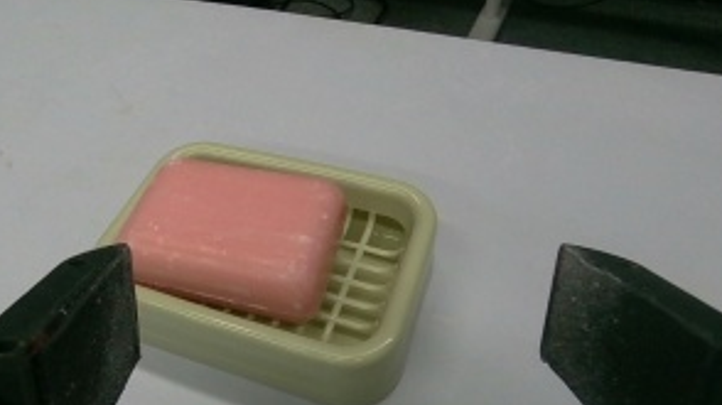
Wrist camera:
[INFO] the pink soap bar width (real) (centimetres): 5.3
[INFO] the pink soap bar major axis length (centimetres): 7.7
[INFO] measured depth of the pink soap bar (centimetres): 18.9
